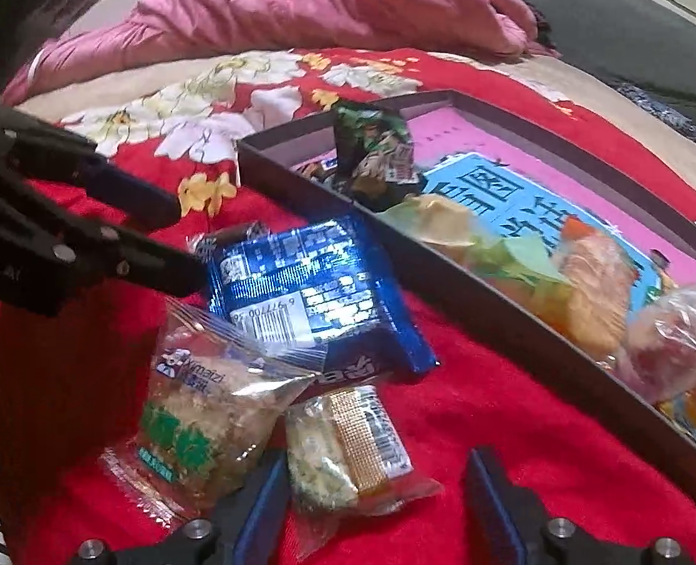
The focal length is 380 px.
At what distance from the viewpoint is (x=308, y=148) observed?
0.241 meters

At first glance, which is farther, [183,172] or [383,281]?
[183,172]

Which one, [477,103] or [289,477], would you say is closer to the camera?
[289,477]

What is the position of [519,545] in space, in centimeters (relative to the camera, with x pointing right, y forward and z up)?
(3.6, 6.0, -5.4)

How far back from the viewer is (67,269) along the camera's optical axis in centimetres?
8.4

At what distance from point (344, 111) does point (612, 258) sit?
14.7 centimetres

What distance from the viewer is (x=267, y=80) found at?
348 mm

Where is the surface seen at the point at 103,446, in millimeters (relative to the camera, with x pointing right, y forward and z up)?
(-89, 106, -52)

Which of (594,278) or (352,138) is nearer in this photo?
(594,278)

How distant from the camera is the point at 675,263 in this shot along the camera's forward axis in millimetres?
210

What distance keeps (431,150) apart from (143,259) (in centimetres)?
22.0

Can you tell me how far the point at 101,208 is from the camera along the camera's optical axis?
192 millimetres

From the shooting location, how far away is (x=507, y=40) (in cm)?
79.1

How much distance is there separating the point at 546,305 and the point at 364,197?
91 millimetres

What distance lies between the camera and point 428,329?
141 mm

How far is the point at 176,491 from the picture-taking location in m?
0.091

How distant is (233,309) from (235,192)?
9.1 cm
